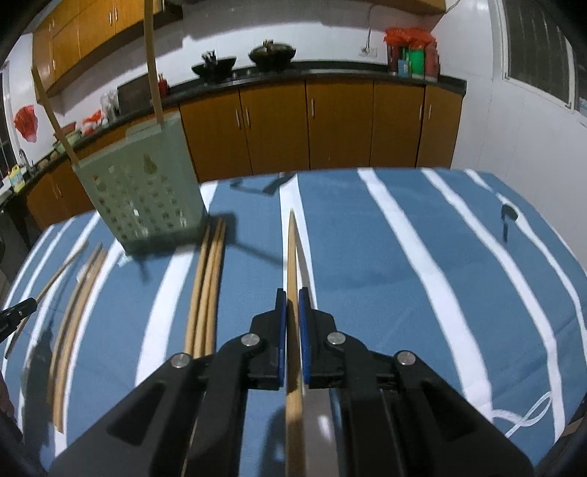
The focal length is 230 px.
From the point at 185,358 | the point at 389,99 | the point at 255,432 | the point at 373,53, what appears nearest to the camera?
the point at 185,358

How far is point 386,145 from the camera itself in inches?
53.83

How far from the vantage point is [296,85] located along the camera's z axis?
3.559ft

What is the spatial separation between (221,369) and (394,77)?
1571mm

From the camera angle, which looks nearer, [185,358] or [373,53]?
[185,358]

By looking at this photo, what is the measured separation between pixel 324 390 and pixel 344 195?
0.826 feet

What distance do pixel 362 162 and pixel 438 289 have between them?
4.712ft

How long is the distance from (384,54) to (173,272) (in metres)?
2.14

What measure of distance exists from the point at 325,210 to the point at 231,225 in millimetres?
122

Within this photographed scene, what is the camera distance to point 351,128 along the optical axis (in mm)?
1285

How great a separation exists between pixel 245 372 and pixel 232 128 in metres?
1.41

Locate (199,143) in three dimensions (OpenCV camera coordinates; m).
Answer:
(-0.596, -0.606, 1.264)

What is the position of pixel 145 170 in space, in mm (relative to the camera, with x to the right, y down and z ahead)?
(-147, -68, 183)

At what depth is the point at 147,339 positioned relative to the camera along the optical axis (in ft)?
0.54

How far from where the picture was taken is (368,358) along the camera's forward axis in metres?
0.07

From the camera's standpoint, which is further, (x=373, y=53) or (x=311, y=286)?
(x=373, y=53)

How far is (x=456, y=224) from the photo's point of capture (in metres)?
0.25

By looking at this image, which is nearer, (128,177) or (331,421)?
(331,421)

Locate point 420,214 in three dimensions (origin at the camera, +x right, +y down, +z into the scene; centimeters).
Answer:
(17.3, -3.3, 27.4)

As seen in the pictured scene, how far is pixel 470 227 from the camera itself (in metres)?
0.25

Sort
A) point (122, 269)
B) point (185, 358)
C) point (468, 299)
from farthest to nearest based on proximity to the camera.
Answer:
point (122, 269)
point (468, 299)
point (185, 358)

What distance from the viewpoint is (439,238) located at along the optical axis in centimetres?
23.7

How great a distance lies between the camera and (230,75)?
1199 millimetres
